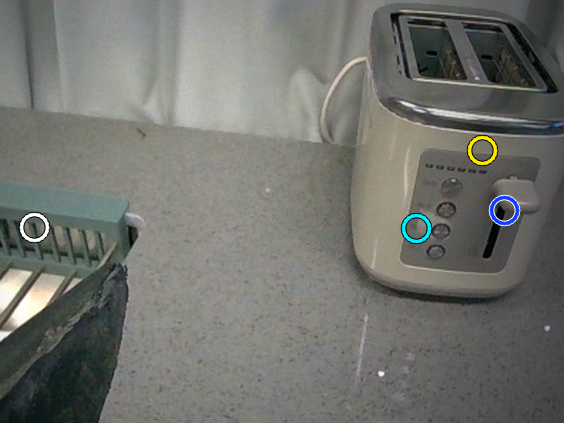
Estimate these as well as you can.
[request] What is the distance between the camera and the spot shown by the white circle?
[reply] The depth of the spot shown by the white circle is 55 centimetres.
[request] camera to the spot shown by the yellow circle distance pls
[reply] The distance from the camera to the spot shown by the yellow circle is 38 centimetres.
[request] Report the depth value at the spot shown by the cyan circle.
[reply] From where the picture was taken, the spot shown by the cyan circle is about 43 centimetres away.
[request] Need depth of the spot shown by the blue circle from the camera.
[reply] The camera sees the spot shown by the blue circle at a depth of 38 centimetres.
